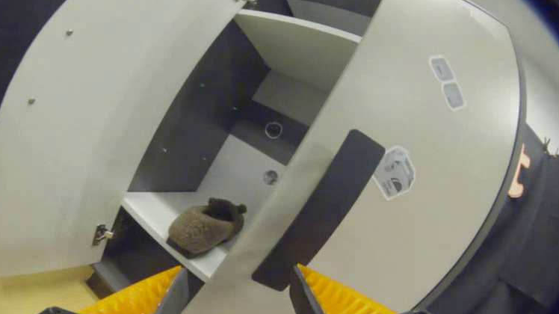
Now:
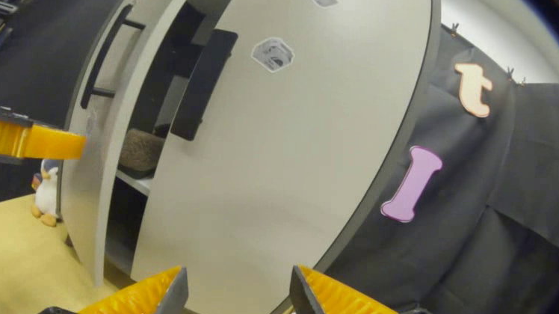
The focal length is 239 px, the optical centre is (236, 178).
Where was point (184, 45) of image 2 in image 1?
[247, 101]
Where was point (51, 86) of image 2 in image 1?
hidden
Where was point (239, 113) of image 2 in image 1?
[336, 230]
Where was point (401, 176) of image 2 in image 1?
hidden
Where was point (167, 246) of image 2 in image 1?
out of view
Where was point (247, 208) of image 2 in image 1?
hidden
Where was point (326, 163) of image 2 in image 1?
[402, 283]
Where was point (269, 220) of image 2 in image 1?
out of view
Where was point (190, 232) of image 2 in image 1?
out of view
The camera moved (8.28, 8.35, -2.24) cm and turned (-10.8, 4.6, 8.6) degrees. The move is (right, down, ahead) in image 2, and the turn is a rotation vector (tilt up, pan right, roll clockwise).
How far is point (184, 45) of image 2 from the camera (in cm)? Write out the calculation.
Match in image 1: (247, 101)
Lens distortion: too large to triangulate
Depth by eye ≈ 57.2 cm
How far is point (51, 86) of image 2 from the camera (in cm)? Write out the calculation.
Match in image 1: hidden, so can't triangulate
Depth by eye ≈ 71.5 cm
